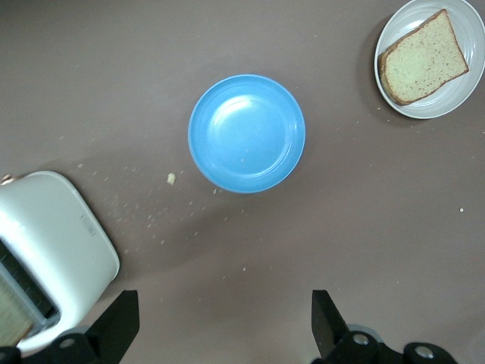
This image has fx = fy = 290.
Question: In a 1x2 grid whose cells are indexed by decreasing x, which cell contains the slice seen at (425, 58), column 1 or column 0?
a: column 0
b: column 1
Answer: a

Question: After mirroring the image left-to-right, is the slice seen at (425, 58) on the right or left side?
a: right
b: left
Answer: b

